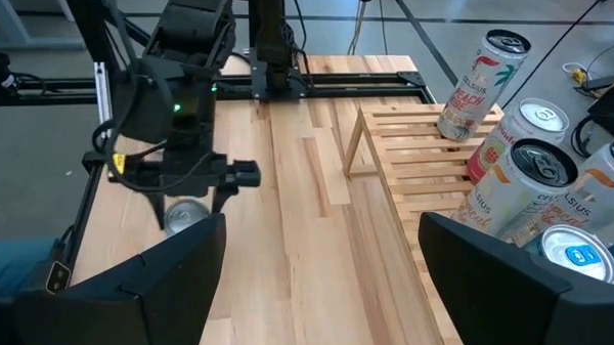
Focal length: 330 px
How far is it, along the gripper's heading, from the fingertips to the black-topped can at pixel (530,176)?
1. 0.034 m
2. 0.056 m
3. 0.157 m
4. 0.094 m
3. 0.157 m

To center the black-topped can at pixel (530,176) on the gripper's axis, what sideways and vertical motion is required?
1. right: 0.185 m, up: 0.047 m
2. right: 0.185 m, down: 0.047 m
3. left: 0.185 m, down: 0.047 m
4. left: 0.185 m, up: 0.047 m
2. right: 0.185 m, down: 0.047 m

